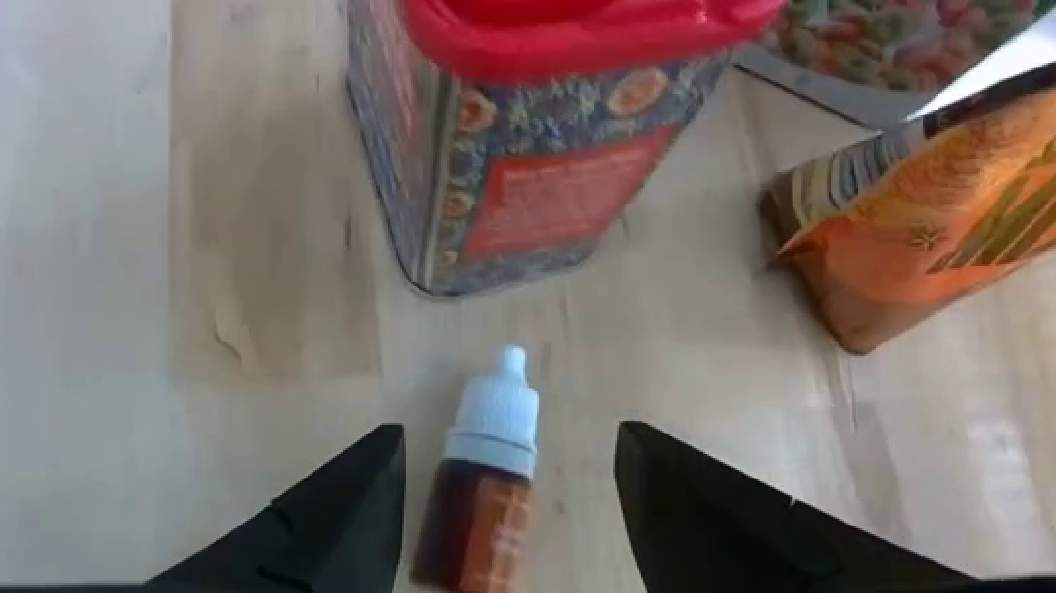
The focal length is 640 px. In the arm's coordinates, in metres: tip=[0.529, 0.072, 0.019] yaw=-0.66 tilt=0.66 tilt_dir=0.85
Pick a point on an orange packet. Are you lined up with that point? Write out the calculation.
Orange packet: pixel (959, 196)
Spot straight below the gripper: (521, 463)
Gap right in the image ≈ 0.065 m
Gap up in the image ≈ 0.037 m
Image right, in the arm's axes = (cos(yaw), sin(yaw)) = (cos(-0.66), sin(-0.66)) = (0.790, -0.613)
Image up, in the arm's axes = (-sin(yaw), cos(yaw)) = (0.613, 0.790)
Move = gap right × image right + gap up × image up = 0.065 × (0.790, -0.613) + 0.037 × (0.613, 0.790) = (0.074, -0.011) m
Target = tip + move = (0.529, 0.072) + (0.074, -0.011) = (0.603, 0.061) m
Distance to move = √(0.074² + (-0.011)²) = 0.075 m
Lined up (within 0.02 m)? 0.075 ≥ 0.02, so no
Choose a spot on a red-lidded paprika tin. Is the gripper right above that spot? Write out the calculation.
Red-lidded paprika tin: pixel (529, 136)
Spot straight below the gripper: (521, 463)
Gap right in the image ≈ -0.004 m
Gap up in the image ≈ 0.036 m
Image right, in the arm's axes = (cos(yaw), sin(yaw)) = (cos(-0.66), sin(-0.66)) = (0.790, -0.613)
Image up, in the arm's axes = (-sin(yaw), cos(yaw)) = (0.613, 0.790)
Move = gap right × image right + gap up × image up = -0.004 × (0.790, -0.613) + 0.036 × (0.613, 0.790) = (0.019, 0.031) m
Target = tip + move = (0.529, 0.072) + (0.019, 0.031) = (0.548, 0.103) m
Distance to move = √(0.019² + 0.031²) = 0.036 m
Lined up (within 0.02 m)? 0.036 ≥ 0.02, so no
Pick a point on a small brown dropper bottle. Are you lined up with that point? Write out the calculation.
Small brown dropper bottle: pixel (479, 513)
Spot straight below the gripper: (521, 463)
Gap right in the image ≈ -0.007 m
Gap up in the image ≈ -0.008 m
Image right, in the arm's axes = (cos(yaw), sin(yaw)) = (cos(-0.66), sin(-0.66)) = (0.790, -0.613)
Image up, in the arm's axes = (-sin(yaw), cos(yaw)) = (0.613, 0.790)
Move = gap right × image right + gap up × image up = -0.007 × (0.790, -0.613) + (-0.008) × (0.613, 0.790) = (-0.010, -0.002) m
Target = tip + move = (0.529, 0.072) + (-0.010, -0.002) = (0.519, 0.070) m
Distance to move = √((-0.010)² + (-0.002)²) = 0.010 m
Lined up (within 0.02 m)? 0.010 < 0.02, so yes
